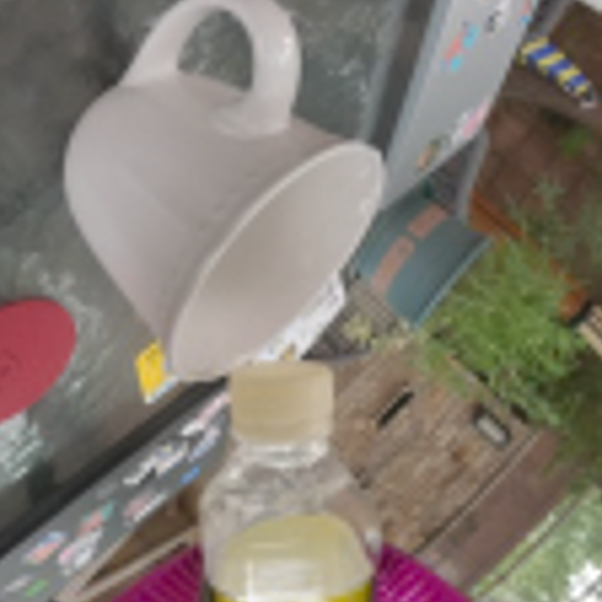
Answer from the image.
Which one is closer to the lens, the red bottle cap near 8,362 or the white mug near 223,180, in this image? the white mug
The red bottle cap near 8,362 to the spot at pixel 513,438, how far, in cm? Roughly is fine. 344 cm
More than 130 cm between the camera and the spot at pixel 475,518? yep
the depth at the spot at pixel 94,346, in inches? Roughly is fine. 11 in
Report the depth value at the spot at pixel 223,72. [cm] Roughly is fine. 20 cm
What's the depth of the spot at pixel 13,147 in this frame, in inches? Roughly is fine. 6 in
